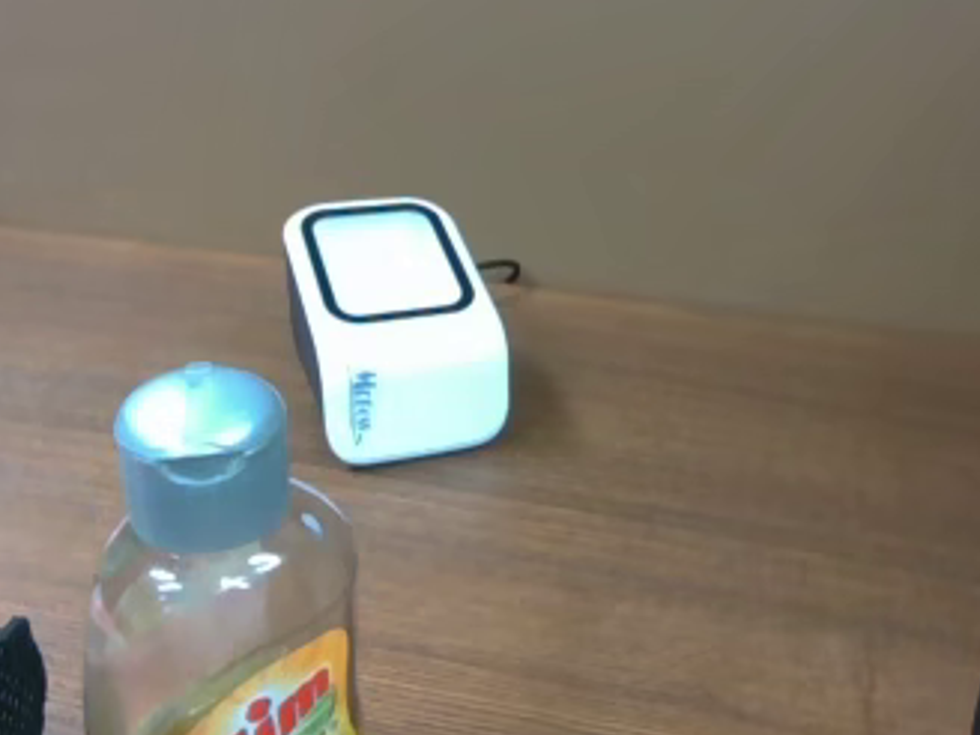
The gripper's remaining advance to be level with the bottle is 7.1 centimetres.
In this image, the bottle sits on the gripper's left.
